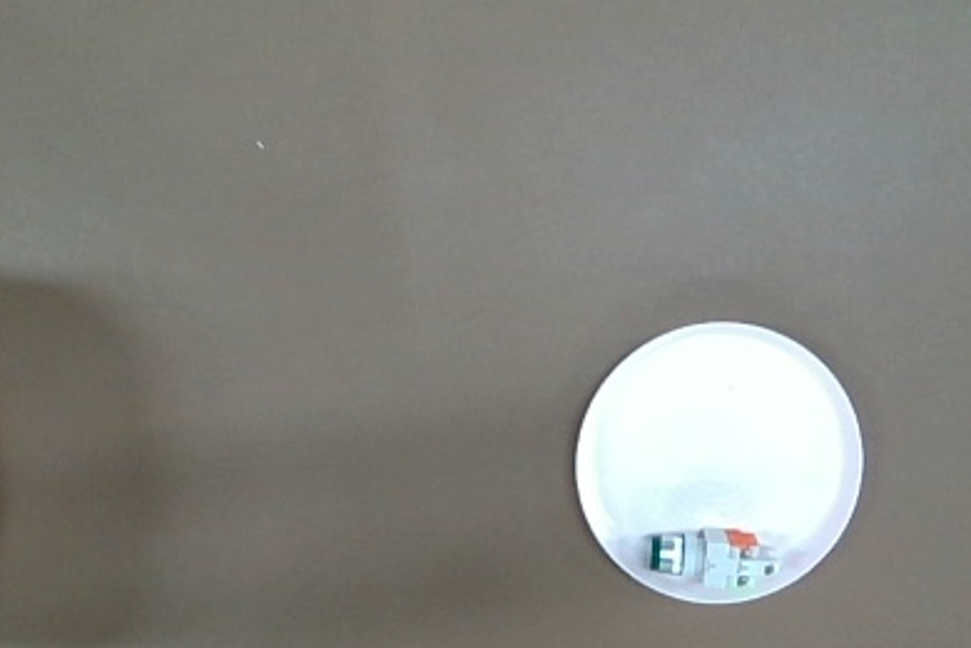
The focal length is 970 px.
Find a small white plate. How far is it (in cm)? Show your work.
Pixel: (720, 427)
Edge pixels: (618, 564), (821, 361)
Size in the image = √((821 − 618)² + (564 − 361)²) = 287 px
Actual size ≈ 18.6 cm
Distance = focal length × actual size / size in the image = 970 × 18.6 / 287 = 62.9 cm
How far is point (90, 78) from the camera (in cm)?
60.3
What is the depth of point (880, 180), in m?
0.605
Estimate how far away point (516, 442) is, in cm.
64.0
